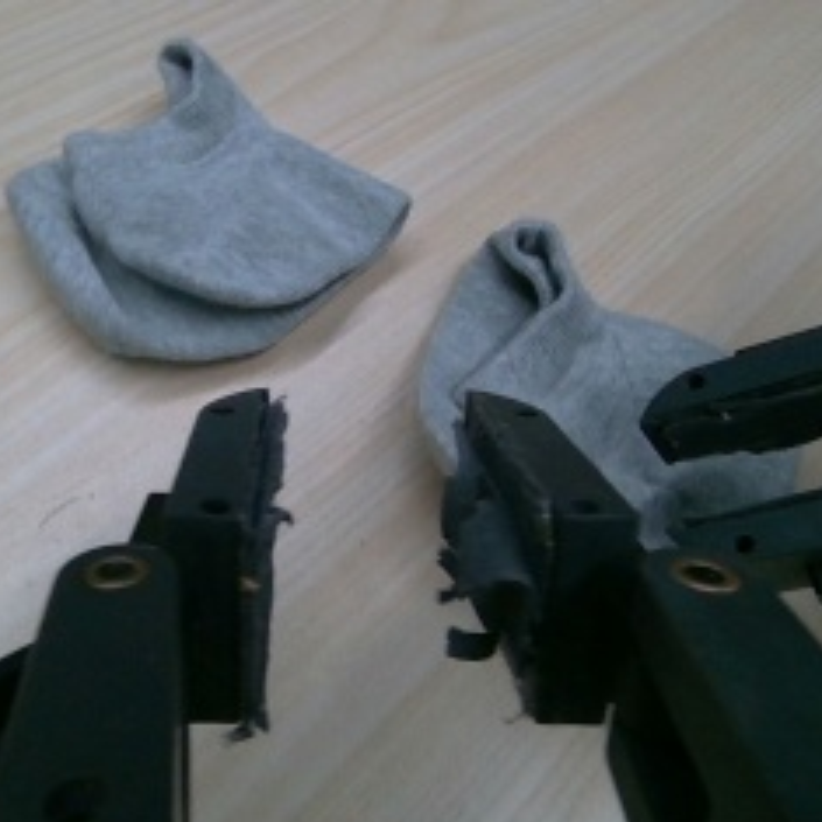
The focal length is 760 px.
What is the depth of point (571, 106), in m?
0.24
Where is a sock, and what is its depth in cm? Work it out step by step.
Position in the image: (197, 222)
Opposite edges: (128, 131), (295, 320)
Apparent size = √((295 − 128)² + (320 − 131)²) = 252 px
Physical size ≈ 6.3 cm
Distance = focal length × physical size ÷ apparent size = 760 × 6.3 ÷ 252 = 19.0 cm
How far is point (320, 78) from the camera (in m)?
0.24
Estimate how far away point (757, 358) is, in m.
0.14
